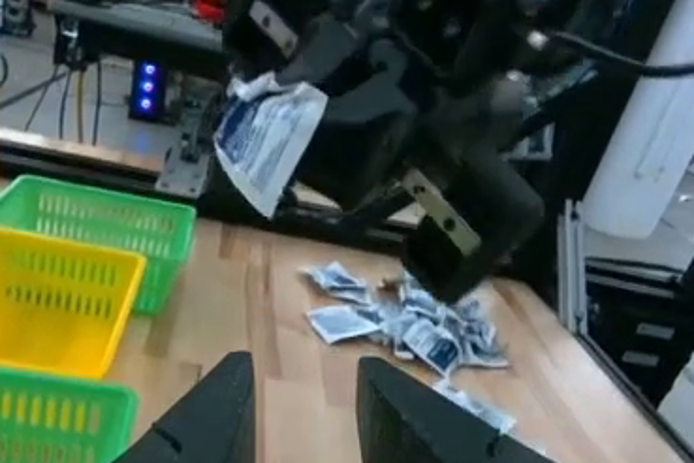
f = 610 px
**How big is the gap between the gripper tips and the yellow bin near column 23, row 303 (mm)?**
367 millimetres

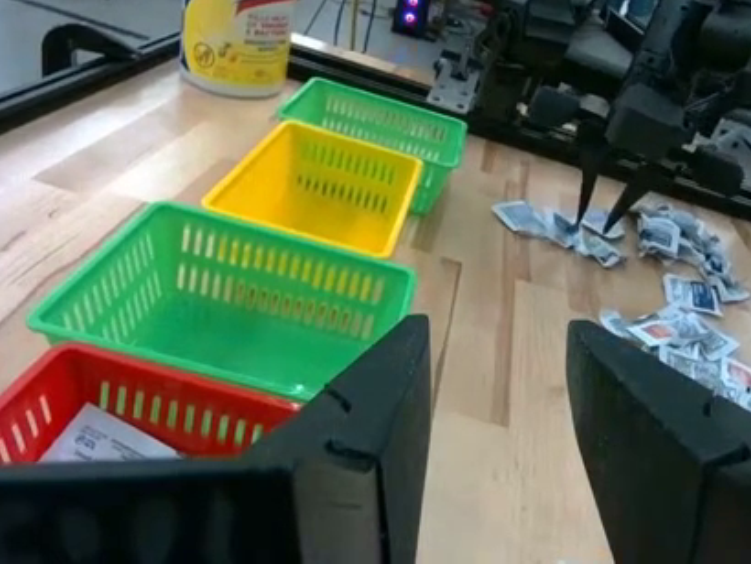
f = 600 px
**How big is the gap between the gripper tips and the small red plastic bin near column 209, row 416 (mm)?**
178 millimetres

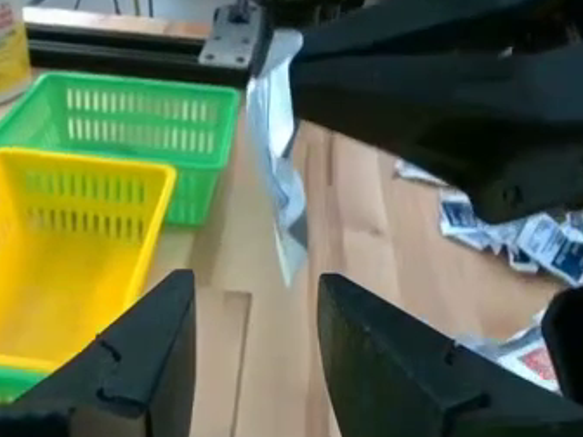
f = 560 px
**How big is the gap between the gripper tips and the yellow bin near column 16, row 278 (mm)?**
254 millimetres

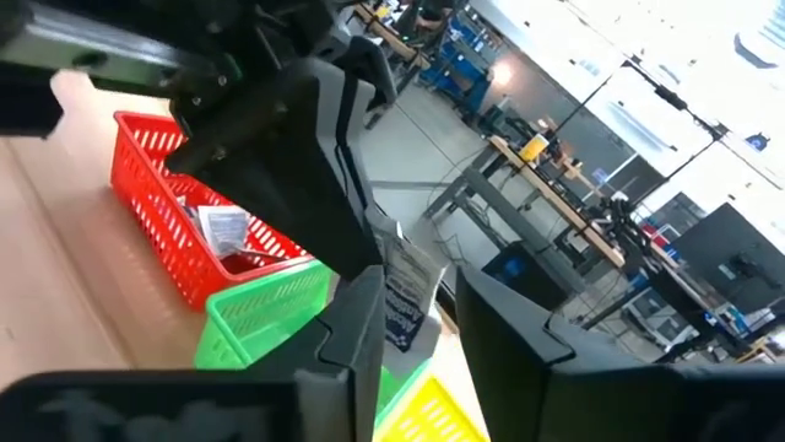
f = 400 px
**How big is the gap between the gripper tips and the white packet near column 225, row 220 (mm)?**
267 millimetres

